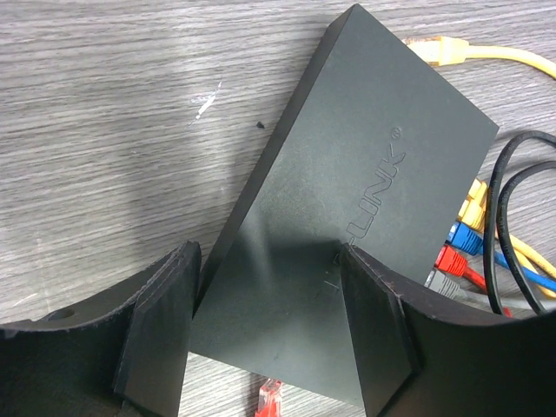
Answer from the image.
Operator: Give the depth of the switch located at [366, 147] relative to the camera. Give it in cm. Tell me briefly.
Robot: Approximately 15 centimetres.
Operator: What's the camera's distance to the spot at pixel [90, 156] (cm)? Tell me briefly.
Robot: That's 14 centimetres.
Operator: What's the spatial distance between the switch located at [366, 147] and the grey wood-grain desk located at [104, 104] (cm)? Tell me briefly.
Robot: I'd say 11 centimetres.
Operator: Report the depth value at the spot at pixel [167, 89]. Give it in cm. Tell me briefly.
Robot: Roughly 14 centimetres from the viewpoint.
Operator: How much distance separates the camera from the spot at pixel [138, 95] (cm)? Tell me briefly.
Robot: Roughly 14 centimetres.
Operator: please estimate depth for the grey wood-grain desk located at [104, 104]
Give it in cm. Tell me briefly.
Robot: Looks like 14 centimetres.
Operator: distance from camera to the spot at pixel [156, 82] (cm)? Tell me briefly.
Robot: It's about 14 centimetres away.
